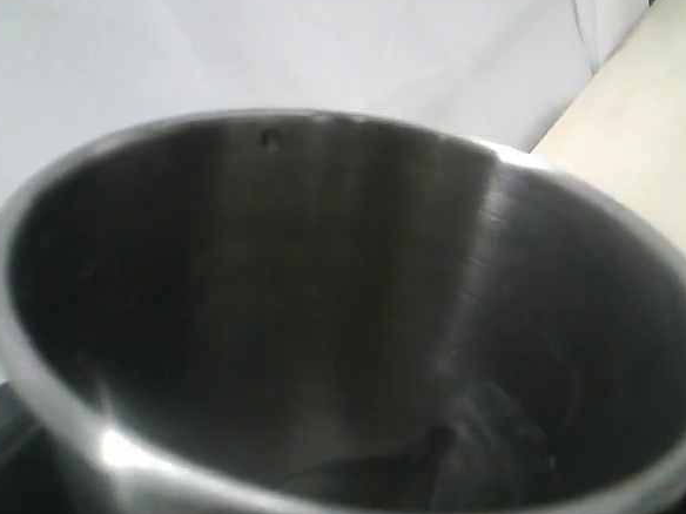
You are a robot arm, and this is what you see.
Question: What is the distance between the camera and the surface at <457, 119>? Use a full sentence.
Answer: The distance from the camera to the surface at <457, 119> is 53.7 centimetres.

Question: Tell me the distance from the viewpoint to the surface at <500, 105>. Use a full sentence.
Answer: Judging by eye, the surface at <500, 105> is 57.8 centimetres from the camera.

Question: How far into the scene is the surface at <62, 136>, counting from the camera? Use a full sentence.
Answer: From the lens, the surface at <62, 136> is about 31.5 centimetres away.

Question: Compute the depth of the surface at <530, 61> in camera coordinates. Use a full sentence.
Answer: From where the picture was taken, the surface at <530, 61> is about 60.4 centimetres away.

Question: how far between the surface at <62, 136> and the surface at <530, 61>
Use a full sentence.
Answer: The surface at <62, 136> and the surface at <530, 61> are 47.3 centimetres apart.

